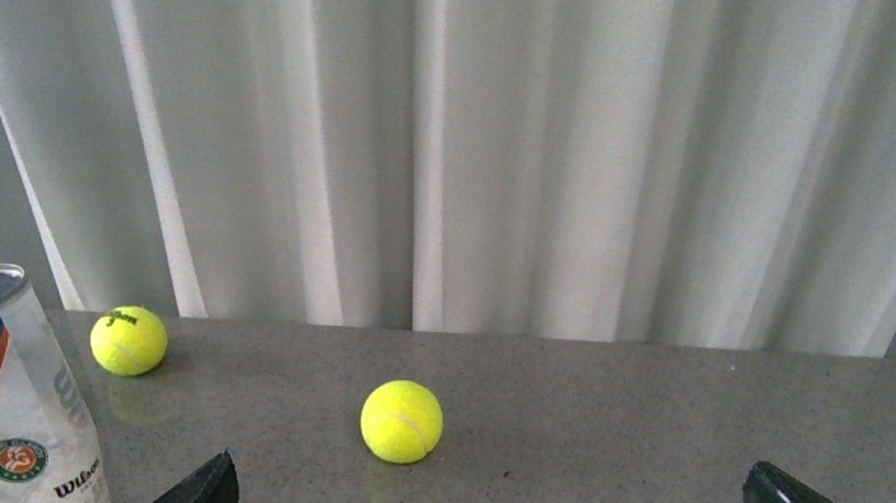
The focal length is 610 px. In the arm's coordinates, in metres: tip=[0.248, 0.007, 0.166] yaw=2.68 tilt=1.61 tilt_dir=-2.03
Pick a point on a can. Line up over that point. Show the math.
Can: at (17, 438)
Spot straight below the gripper: below the picture
Offset right in the picture ≈ -0.206 m
Offset up in the picture ≈ 0.150 m
Picture right, in the arm's axes = (cos(yaw), sin(yaw)) = (cos(2.68), sin(2.68)) = (-0.895, 0.445)
Picture up, in the arm's axes = (-sin(yaw), cos(yaw)) = (-0.445, -0.895)
Move = offset right · picture right + offset up · picture up = -0.206 · (-0.895, 0.445) + 0.150 · (-0.445, -0.895) = (0.118, -0.226) m
Goal = tip + move = (0.248, 0.007) + (0.118, -0.226) = (0.366, -0.219) m
Length of the move = √(0.118² + (-0.226)²) = 0.255 m
Lined up before the move (within 0.02 m)? 0.255 ≥ 0.02, so no
